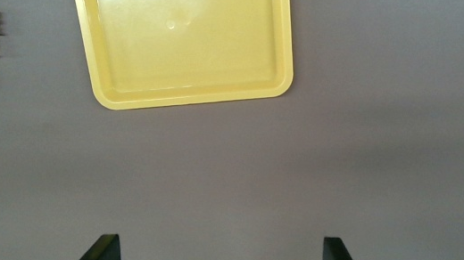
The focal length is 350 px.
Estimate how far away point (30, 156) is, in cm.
63.1
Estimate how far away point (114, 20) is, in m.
0.573
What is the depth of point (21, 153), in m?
0.629
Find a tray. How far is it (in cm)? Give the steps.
Pixel: (185, 19)
Edges: (80, 26), (289, 8)
Span in pixels = √((289 - 80)² + (26 - 8)²) = 210 px
Real span ≈ 33.8 cm
Depth = focal length × real span / span in pixels = 350 × 33.8 / 210 = 56.3 cm
